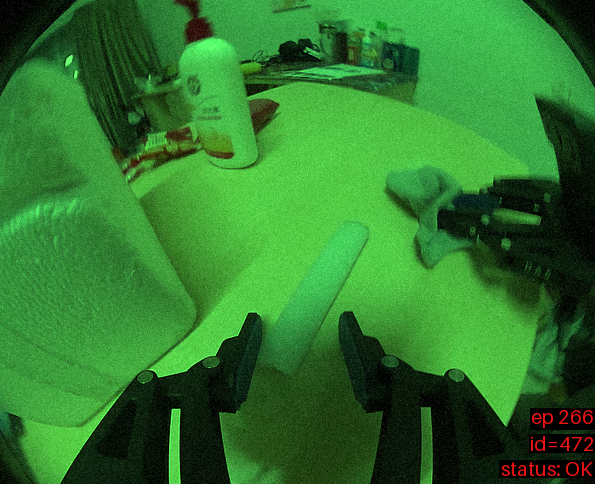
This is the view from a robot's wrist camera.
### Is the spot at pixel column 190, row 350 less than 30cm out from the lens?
yes

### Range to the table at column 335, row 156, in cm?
Roughly 23.8cm.

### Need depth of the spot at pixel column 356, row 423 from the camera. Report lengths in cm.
The depth is 9.9cm.

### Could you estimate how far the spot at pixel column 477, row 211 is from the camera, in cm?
The camera is 13.1cm from the spot at pixel column 477, row 211.

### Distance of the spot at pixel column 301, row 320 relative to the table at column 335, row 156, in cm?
Straight line: 19.0cm.

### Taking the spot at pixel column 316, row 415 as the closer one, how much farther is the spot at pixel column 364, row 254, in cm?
5.7cm.

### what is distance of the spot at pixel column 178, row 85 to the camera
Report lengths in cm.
Roughly 97.1cm from the viewpoint.

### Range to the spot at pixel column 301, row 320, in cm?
Somewhere near 13.2cm.

